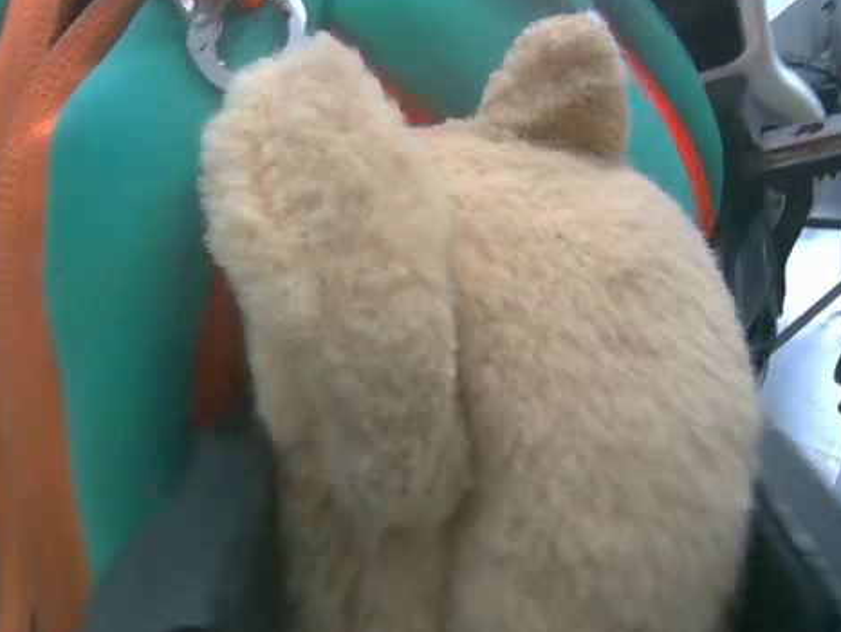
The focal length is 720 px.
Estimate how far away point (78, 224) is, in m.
0.083
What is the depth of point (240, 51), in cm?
9.3
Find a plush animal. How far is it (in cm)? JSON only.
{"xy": [497, 428], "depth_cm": 6.6}
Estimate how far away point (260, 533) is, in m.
0.068
